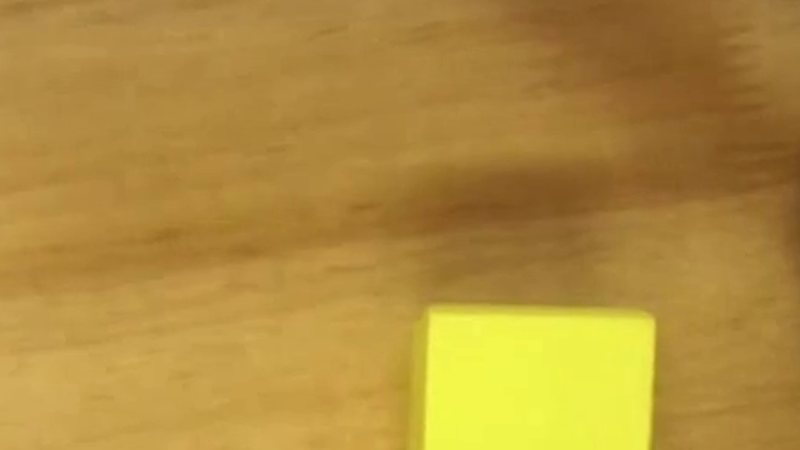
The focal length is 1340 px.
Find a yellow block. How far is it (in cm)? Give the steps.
Position in the image: (534, 374)
Edge pixels: (417, 399), (652, 405)
Span in pixels = √((652 − 417)² + (405 − 399)²) = 235 px
True span ≈ 3.5 cm
Distance = focal length × true span ÷ span in pixels = 1340 × 3.5 ÷ 235 = 20.0 cm
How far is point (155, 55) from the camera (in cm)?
21.4
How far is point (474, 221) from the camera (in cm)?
22.0
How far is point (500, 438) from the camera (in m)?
0.196
